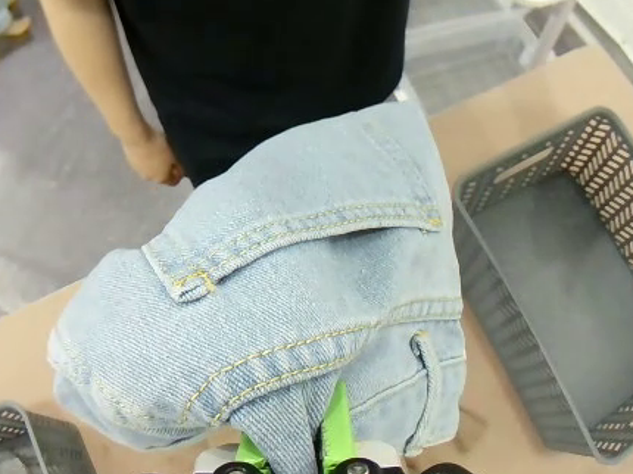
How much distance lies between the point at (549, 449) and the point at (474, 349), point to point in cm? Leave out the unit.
14.2
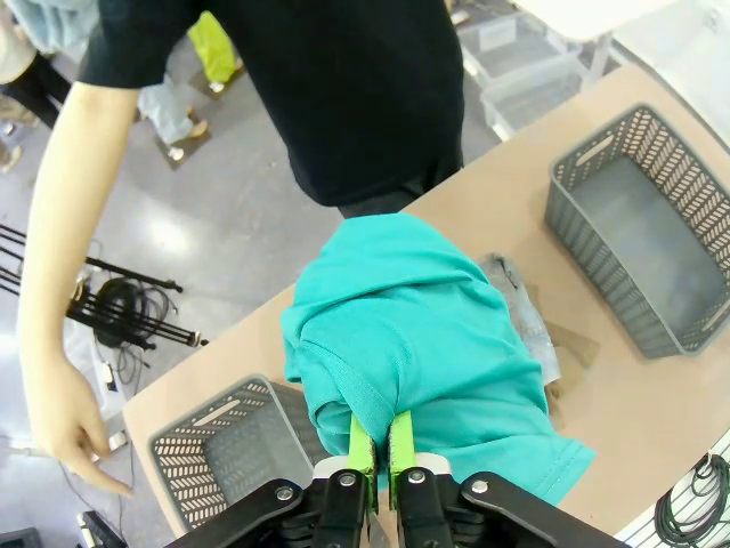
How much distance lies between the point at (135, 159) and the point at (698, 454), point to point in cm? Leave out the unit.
269.8
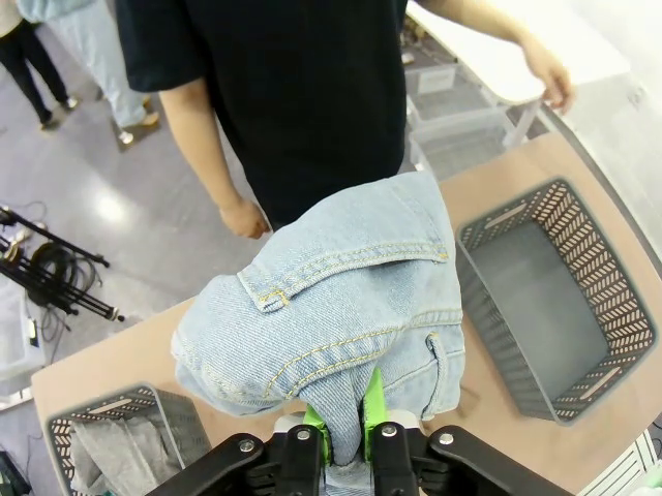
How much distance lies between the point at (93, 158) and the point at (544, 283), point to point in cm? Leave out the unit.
229.4
